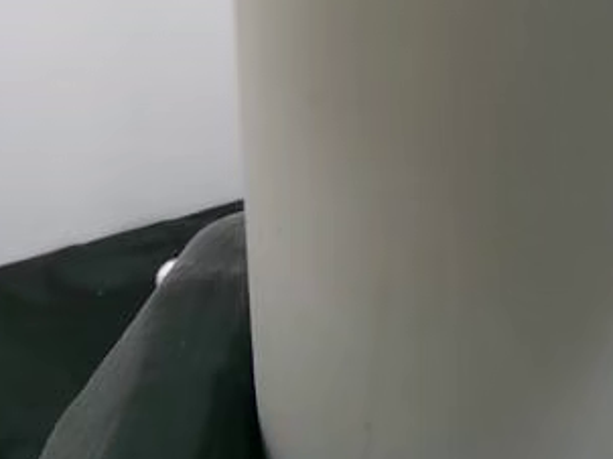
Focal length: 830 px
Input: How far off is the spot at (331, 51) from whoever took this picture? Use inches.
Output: Roughly 2.1 in from the viewpoint.
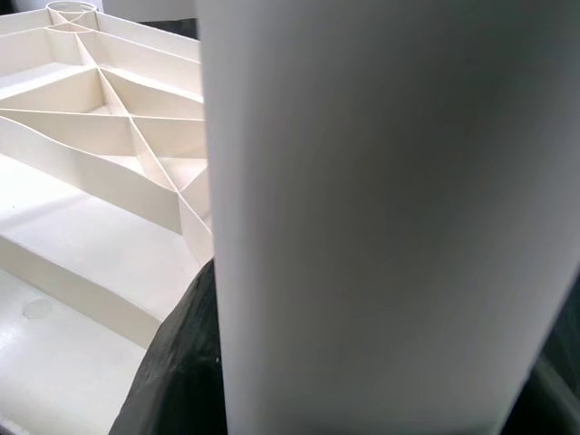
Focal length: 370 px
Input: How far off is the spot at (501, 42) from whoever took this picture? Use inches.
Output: Roughly 1.5 in from the viewpoint.
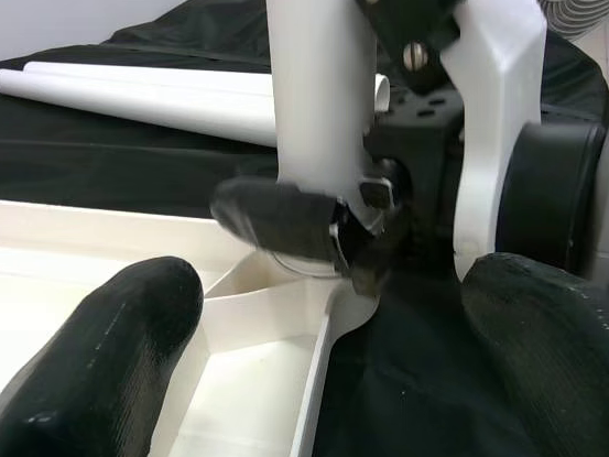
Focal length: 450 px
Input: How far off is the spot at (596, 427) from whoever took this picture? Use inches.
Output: Roughly 2.4 in from the viewpoint.
